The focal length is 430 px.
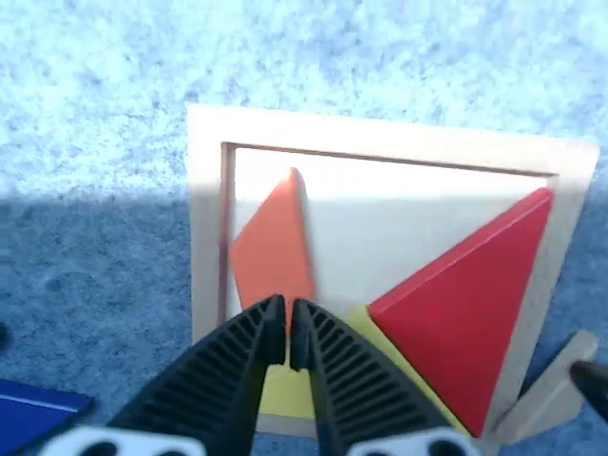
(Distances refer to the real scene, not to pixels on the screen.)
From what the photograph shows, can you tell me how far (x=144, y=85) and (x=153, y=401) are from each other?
96 mm

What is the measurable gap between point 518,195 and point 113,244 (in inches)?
5.47

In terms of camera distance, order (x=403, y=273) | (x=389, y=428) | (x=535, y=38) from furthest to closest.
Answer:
(x=403, y=273) > (x=535, y=38) > (x=389, y=428)

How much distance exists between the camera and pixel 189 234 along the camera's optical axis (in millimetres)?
151

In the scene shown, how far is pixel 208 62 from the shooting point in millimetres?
131

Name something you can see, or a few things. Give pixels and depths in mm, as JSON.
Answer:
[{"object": "orange parallelogram", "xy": [274, 249], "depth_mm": 144}, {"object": "red triangle", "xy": [470, 304], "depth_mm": 143}, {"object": "square wooden tray", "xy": [204, 229], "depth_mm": 143}]

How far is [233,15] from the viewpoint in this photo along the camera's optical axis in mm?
126

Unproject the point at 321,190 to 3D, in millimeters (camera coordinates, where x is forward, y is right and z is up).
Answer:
(140, 2, 12)

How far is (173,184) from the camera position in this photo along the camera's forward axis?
0.145 metres

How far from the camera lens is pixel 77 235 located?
0.506ft

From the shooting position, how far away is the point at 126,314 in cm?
16.5

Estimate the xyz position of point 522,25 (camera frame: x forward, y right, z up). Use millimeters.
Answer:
(122, 59, 58)

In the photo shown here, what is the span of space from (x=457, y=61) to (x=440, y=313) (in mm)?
80

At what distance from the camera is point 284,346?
0.386ft

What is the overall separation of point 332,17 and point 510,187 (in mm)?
75

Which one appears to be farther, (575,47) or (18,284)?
(18,284)

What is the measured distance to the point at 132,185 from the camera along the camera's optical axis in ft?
0.480

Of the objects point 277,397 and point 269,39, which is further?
point 277,397
